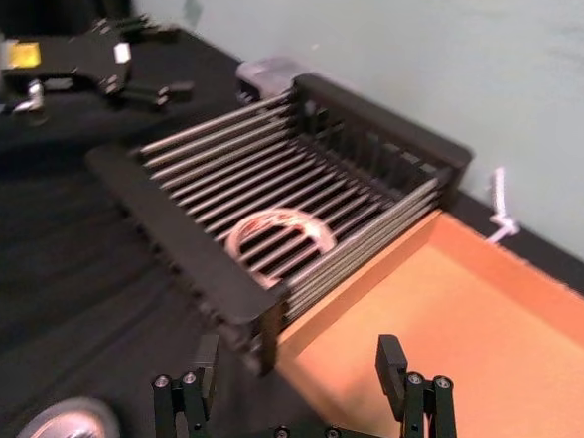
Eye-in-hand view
Input: Camera-to-black box at pixel (189, 254) range (metres)? Round it.
Output: 0.25 metres
Input: Depth estimate for the white tape at pixel (278, 231), please. Use metres. Round it.
Output: 0.38 metres
Input: If you stretched a string from pixel (426, 206) straight to the white tape at pixel (278, 231), how long would it be (metres)? Round it.
Output: 0.14 metres
Input: How far back from the lens is the brown box at pixel (462, 322) (metres)? Round it.
Output: 0.32 metres
Input: need distance the brown box at pixel (462, 322) to the black box at pixel (189, 254)
Use metres. Round it.
Output: 0.23 metres
